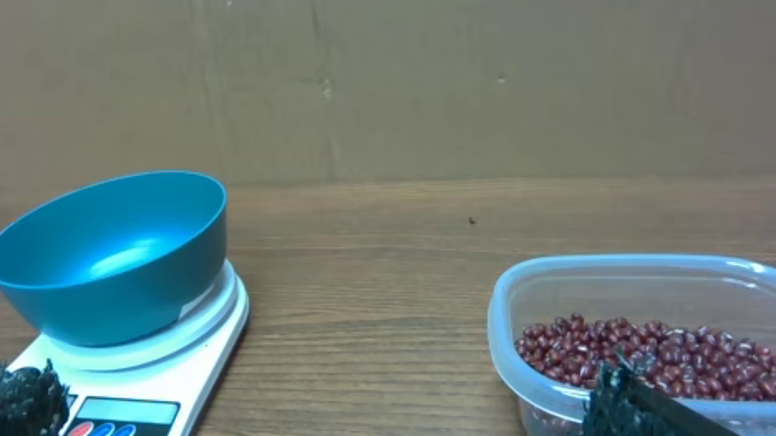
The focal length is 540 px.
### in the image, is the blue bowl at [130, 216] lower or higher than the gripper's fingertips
In the image, the blue bowl at [130, 216] appears higher than the gripper's fingertips.

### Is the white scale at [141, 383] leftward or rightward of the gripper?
Hmm, left.

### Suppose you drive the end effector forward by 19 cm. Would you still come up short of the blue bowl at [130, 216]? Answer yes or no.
Yes

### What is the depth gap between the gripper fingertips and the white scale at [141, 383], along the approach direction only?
Still 19 cm.

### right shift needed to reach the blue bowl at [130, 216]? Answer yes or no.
No

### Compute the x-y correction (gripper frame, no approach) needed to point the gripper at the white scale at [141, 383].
Shift 12 cm left and 18 cm down.

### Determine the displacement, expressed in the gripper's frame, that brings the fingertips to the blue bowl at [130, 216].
Go 17 cm left, 13 cm down and 34 cm forward.

